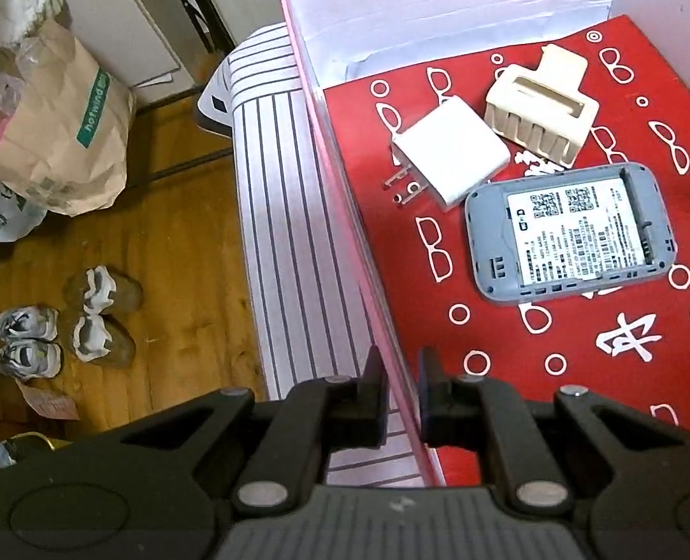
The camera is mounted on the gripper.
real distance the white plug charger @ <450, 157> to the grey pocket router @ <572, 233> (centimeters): 6.9
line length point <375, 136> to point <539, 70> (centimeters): 9.4
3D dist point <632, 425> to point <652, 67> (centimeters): 24.0
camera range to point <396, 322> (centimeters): 22.2
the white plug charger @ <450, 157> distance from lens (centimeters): 21.4
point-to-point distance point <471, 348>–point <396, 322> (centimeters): 3.7
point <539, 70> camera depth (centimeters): 21.3
